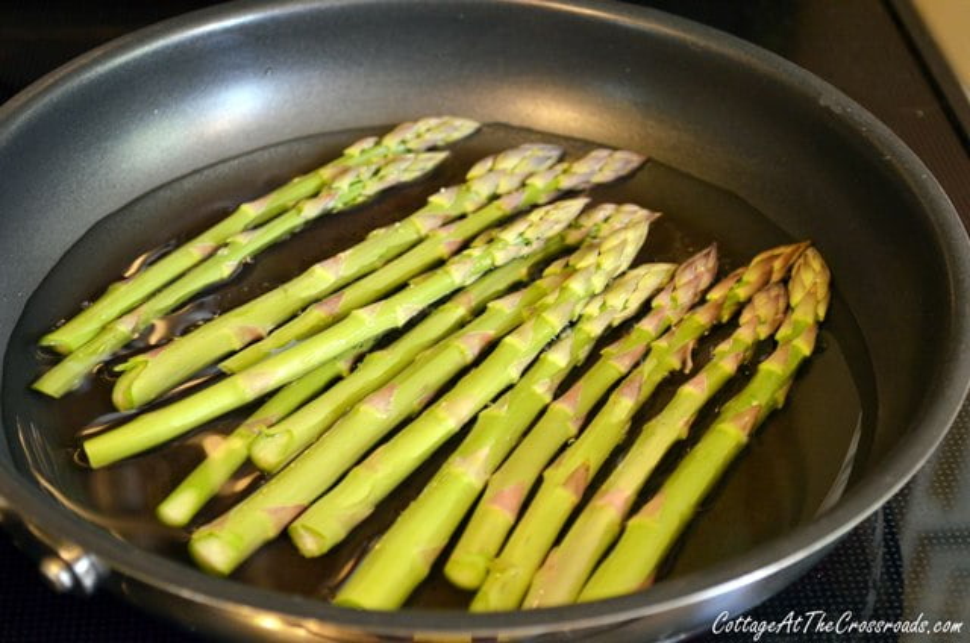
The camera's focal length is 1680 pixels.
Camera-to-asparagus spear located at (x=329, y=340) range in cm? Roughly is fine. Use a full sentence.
Relative to the camera, the asparagus spear located at (x=329, y=340) sits at a depth of 47 centimeters.

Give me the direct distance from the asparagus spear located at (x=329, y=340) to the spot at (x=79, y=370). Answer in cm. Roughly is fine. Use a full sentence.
The straight-line distance between the asparagus spear located at (x=329, y=340) and the spot at (x=79, y=370) is 7 centimeters.

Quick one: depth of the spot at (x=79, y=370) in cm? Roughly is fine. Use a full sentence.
Seen from the camera, the spot at (x=79, y=370) lies at a depth of 46 centimeters.

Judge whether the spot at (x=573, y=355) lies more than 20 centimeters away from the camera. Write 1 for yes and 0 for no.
1

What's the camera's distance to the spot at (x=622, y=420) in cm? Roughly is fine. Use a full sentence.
The depth at the spot at (x=622, y=420) is 45 centimeters.

